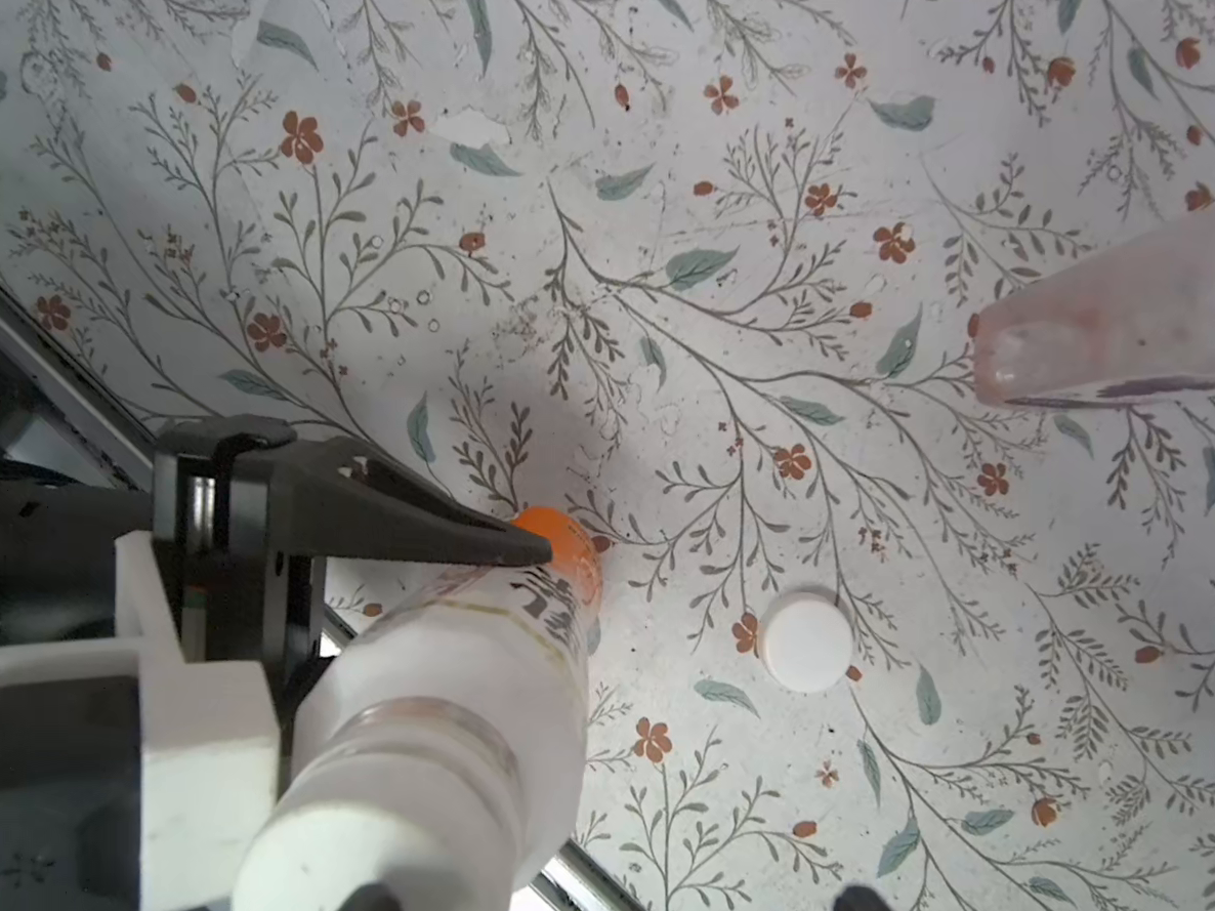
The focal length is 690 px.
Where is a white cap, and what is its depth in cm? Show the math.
Position in the image: (805, 630)
Edge pixels: (768, 611), (843, 675)
Apparent span = √((843 − 768)² + (675 − 611)²) = 99 px
True span ≈ 4.2 cm
Depth = focal length × true span / apparent span = 690 × 4.2 / 99 = 29.3 cm
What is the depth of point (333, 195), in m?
0.294
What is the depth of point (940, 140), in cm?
29.0
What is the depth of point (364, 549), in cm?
19.0
